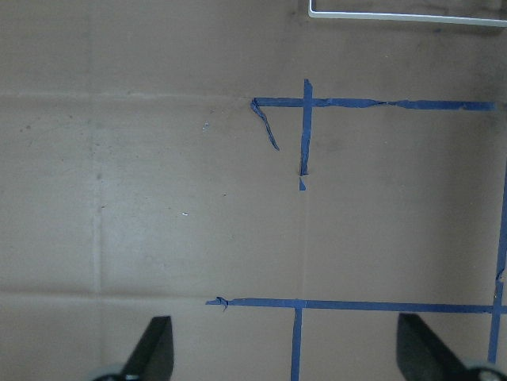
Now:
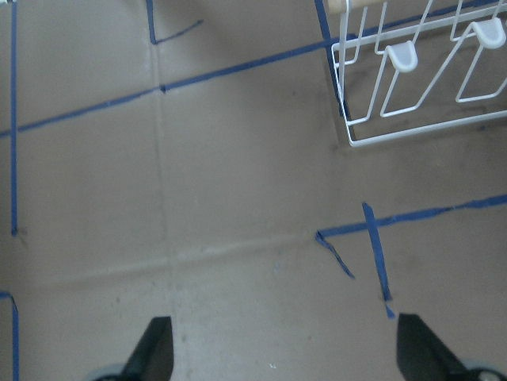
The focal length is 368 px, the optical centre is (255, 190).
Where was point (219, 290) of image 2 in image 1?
[143, 137]
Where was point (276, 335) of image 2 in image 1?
[193, 189]
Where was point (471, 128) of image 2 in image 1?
[428, 27]
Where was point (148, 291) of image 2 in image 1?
[64, 124]
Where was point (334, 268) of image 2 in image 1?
[262, 137]
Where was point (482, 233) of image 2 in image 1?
[403, 132]
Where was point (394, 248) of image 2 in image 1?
[321, 130]
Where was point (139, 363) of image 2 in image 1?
on the gripper
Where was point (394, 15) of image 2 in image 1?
out of view
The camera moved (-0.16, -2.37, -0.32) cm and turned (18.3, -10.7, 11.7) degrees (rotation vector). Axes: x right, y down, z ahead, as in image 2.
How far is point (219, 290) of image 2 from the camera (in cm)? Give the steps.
Same point in image 1: (143, 137)
Lens distortion: small
Without the rotation = (143, 137) rotated by (-18.3, 10.7, -11.7) degrees = (218, 271)
Parallax in y = 271 - 290 = -19 px
Pixels from centre = 271 - 190 = 81 px
Depth = (focal length · move down - pixels from centre · move ahead) / parallax = (368 · (-2.37) - 81 · (-0.32)) / (-19) = (-872.16 - (-25.92)) / (-19) = -846.24 / (-19) = 44.5 cm
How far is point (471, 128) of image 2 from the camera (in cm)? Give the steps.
Same point in image 1: (428, 27)
Lens distortion: small
Without the rotation = (428, 27) rotated by (-18.3, 10.7, -11.7) degrees = (471, 107)
Parallax in y = 107 - 128 = -21 px
Pixels from centre = 107 - 190 = -83 px
Depth = (focal length · move down - pixels from centre · move ahead) / parallax = (368 · (-2.37) - (-83) · (-0.32)) / (-21) = (-872.16 - 26.56) / (-21) = -898.72 / (-21) = 42.8 cm
